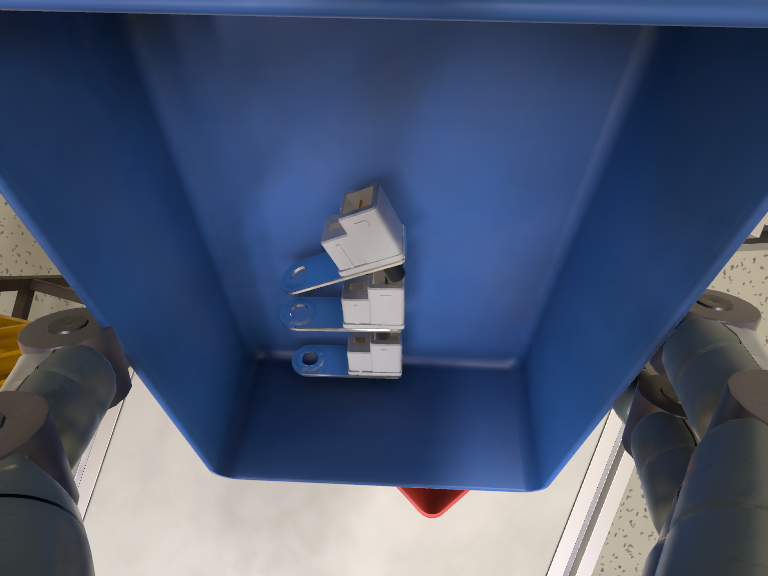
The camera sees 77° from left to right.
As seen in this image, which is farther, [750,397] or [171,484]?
[171,484]

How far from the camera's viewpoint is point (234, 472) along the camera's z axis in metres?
0.175

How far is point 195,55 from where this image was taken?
11.1 centimetres

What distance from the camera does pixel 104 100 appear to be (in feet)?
0.325

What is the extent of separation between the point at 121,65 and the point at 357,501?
316 mm

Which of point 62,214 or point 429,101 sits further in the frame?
point 429,101

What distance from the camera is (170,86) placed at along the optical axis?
0.117 metres

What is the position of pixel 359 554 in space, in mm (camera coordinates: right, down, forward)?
(-18, 192, 347)

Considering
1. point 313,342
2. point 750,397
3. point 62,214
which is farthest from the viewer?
point 313,342

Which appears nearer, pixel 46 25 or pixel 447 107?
pixel 46 25

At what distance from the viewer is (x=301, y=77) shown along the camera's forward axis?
11.4 centimetres

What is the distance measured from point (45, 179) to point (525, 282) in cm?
13.6

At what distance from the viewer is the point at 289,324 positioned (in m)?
0.165

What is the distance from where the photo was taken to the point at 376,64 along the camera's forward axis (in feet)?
0.363

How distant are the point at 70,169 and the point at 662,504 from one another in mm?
124

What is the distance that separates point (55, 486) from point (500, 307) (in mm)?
142

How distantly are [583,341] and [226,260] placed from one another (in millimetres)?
116

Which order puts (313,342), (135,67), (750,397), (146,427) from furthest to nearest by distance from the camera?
(146,427), (313,342), (135,67), (750,397)

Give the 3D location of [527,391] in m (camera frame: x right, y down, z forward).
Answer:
(0.057, 0.041, 0.190)

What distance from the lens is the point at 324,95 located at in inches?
4.60

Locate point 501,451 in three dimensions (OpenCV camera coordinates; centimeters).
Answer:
(4.4, 6.1, 18.0)

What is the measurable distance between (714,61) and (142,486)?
396mm

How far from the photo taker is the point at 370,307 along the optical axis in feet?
0.512
